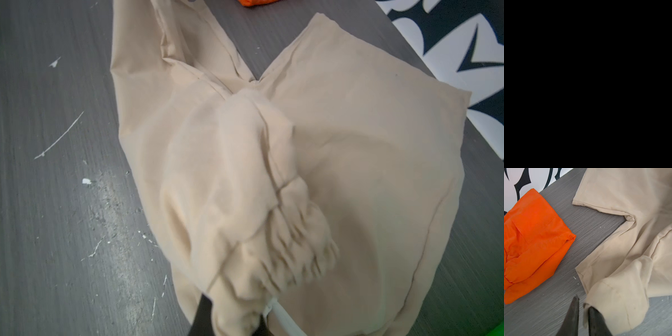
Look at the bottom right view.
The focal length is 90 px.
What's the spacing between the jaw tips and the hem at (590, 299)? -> 17 millimetres
